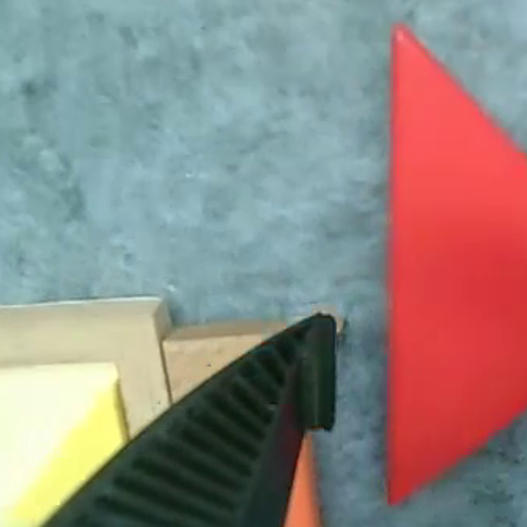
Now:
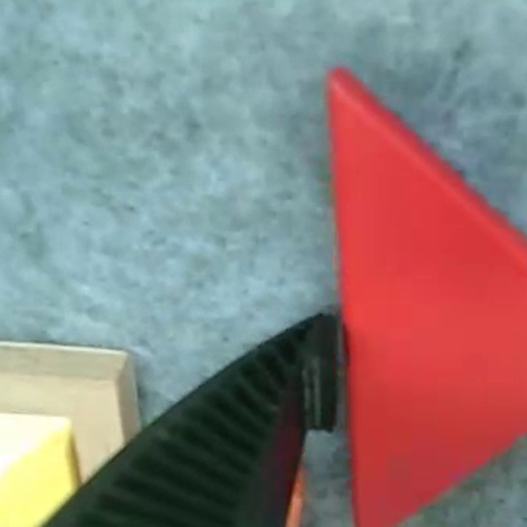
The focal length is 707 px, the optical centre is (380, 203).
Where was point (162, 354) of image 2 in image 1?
[194, 294]
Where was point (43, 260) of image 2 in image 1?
[82, 214]
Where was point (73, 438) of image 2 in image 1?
[119, 386]
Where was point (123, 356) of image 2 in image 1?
[159, 301]
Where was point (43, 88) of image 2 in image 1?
[71, 50]
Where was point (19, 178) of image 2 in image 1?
[57, 137]
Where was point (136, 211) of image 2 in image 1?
[157, 152]
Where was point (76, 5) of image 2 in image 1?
out of view
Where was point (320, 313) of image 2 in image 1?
on the gripper
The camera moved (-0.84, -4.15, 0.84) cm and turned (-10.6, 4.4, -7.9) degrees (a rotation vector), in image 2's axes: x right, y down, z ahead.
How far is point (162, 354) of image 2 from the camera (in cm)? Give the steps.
Same point in image 1: (194, 294)
Lens distortion: small
With the camera's turn undone = (194, 294) rotated by (10.6, -4.4, 7.9) degrees = (133, 133)
Parallax in y = 133 - 354 = -221 px
Pixels from centre = 133 - 203 = -70 px
Depth = (focal length * move down - pixels from centre * move ahead) / parallax = (707 * (-4.15) - (-70) * 0.84) / (-221) = (-2934.05 - (-58.8)) / (-221) = -2875.25 / (-221) = 13.0 cm
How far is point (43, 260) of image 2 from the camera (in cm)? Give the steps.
Same point in image 1: (82, 214)
Lens distortion: small
With the camera's turn undone = (82, 214) rotated by (10.6, -4.4, 7.9) degrees = (20, 33)
Parallax in y = 33 - 260 = -227 px
Pixels from centre = 33 - 203 = -170 px
Depth = (focal length * move down - pixels from centre * move ahead) / parallax = (707 * (-4.15) - (-170) * 0.84) / (-227) = (-2934.05 - (-142.8)) / (-227) = -2791.25 / (-227) = 12.3 cm
